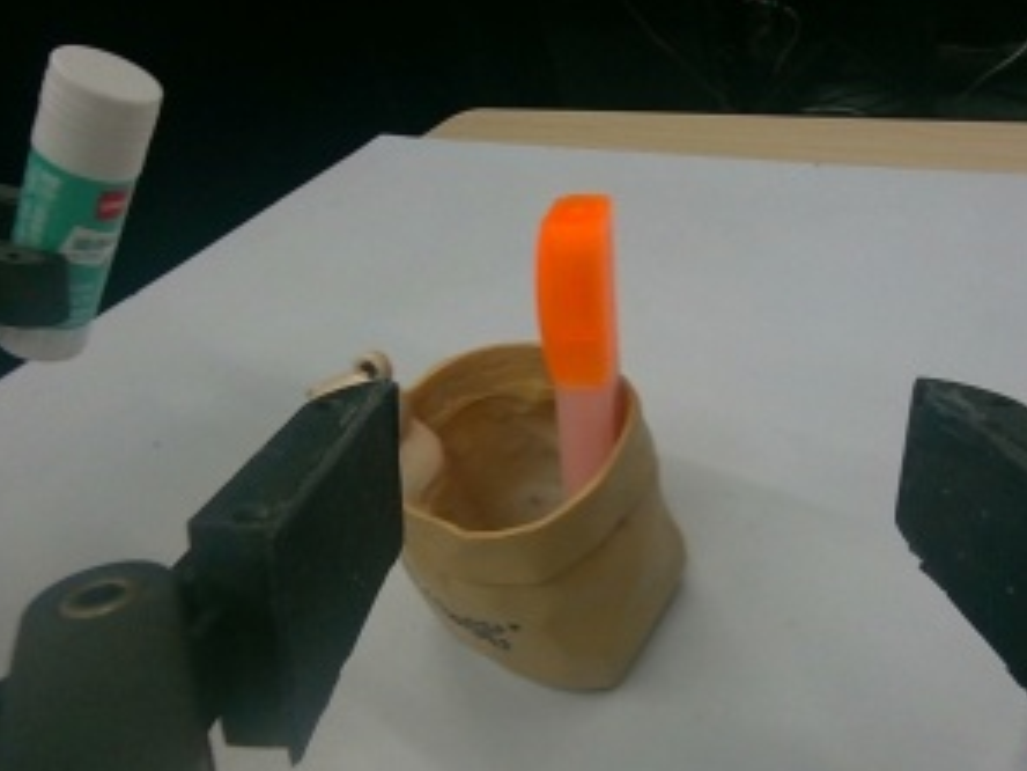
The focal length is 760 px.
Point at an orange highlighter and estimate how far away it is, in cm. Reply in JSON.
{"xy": [581, 314], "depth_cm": 17.0}
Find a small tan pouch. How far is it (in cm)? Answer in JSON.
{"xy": [542, 567], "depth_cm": 17.6}
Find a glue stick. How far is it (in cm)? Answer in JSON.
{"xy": [71, 189], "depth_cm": 20.2}
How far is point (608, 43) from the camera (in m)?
1.504
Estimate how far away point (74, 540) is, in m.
0.334
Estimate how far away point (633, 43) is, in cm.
149.3
